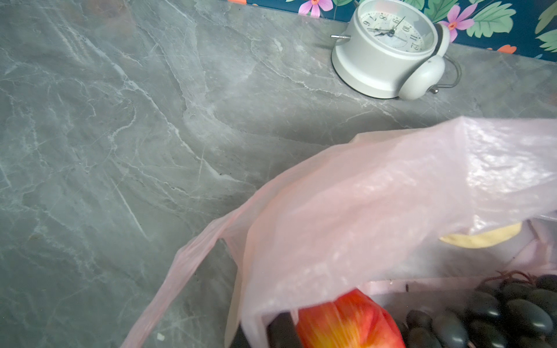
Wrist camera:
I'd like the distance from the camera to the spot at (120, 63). roughly 23.2 centimetres
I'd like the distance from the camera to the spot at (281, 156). roughly 20.7 centimetres
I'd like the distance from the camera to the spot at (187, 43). roughly 25.7 centimetres
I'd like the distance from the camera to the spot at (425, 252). roughly 18.4 centimetres
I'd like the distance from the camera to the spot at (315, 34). roughly 29.6 centimetres
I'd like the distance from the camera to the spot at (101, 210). roughly 16.7 centimetres
